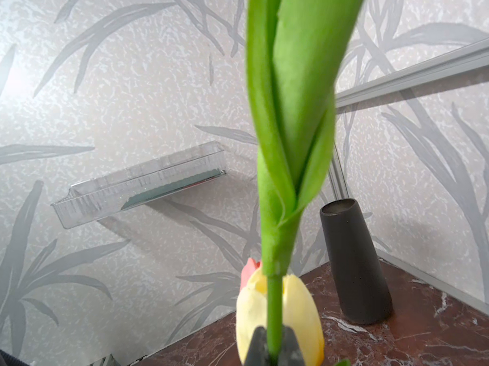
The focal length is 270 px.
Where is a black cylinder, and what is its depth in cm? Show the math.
Location: (357, 270)
Edge pixels: (331, 270), (376, 254)
Size in pixels = √((376 - 331)² + (270 - 254)²) = 48 px
Real size ≈ 8.7 cm
Distance from the camera = focal length × real size / size in pixels = 270 × 8.7 / 48 = 48.9 cm
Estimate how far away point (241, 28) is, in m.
0.72
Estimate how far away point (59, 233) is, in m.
0.65
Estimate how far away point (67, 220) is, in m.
0.55
